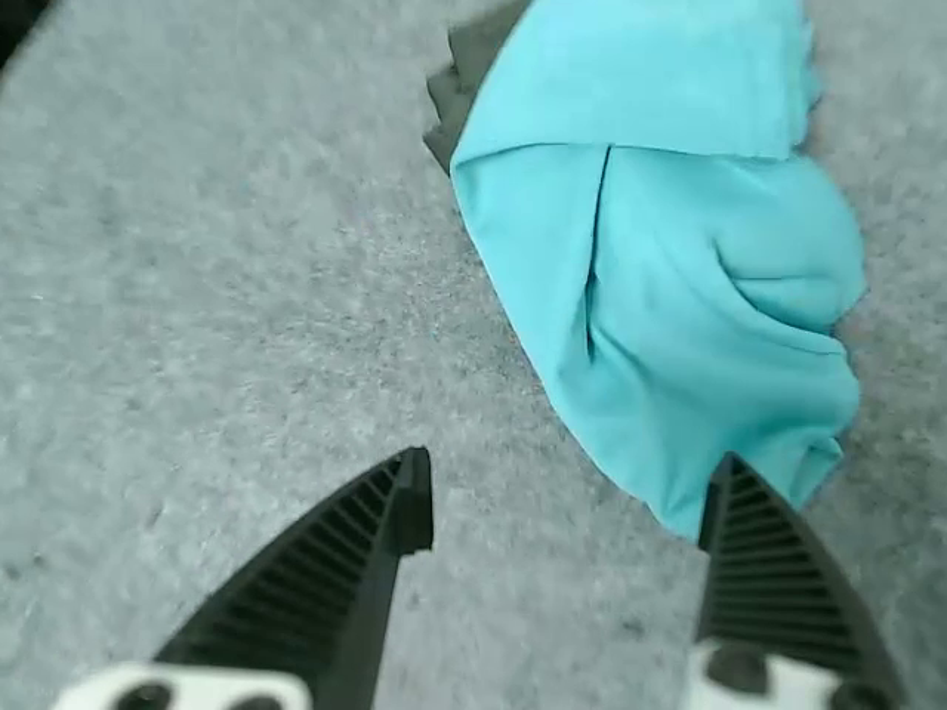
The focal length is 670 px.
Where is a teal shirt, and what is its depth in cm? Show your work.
Pixel: (668, 238)
Opposite edges: (499, 296), (851, 212)
Size in pixels = sqrt((851 - 499)^2 + (296 - 212)^2) = 362 px
True size ≈ 14.0 cm
Distance = focal length * true size / size in pixels = 670 * 14.0 / 362 = 25.9 cm
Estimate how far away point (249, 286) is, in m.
0.315
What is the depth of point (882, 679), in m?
0.077
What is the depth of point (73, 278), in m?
0.327
